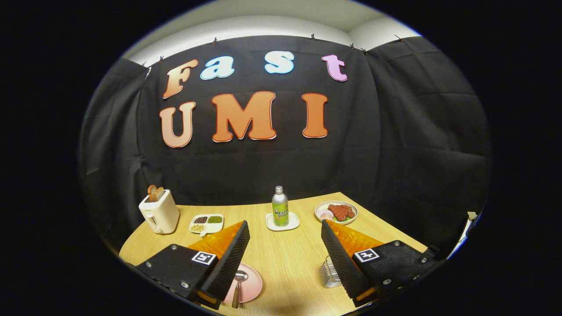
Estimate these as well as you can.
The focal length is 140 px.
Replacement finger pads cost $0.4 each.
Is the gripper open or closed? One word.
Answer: Open
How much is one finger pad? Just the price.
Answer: $0.4 each
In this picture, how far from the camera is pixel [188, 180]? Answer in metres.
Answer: 0.768 m
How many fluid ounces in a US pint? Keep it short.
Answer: 16 fluid ounces
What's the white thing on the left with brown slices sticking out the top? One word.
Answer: Toaster
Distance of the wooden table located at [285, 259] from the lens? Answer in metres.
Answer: 0.354 m
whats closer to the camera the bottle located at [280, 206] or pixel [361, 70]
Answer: the bottle located at [280, 206]
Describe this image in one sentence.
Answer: A fisheye view past two gripper fingers shows a wooden table with food, dishes and small kitchen items, in front of a black curtain with large colored letters on it.
